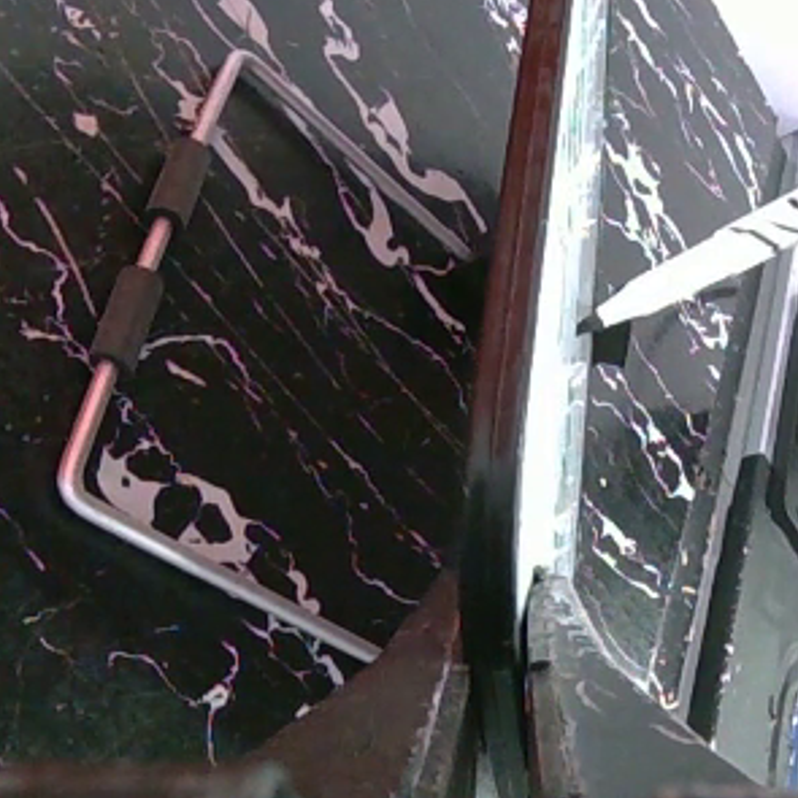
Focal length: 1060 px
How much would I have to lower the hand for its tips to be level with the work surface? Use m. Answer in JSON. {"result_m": 0.106}
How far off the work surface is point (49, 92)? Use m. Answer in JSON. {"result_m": 0.000}
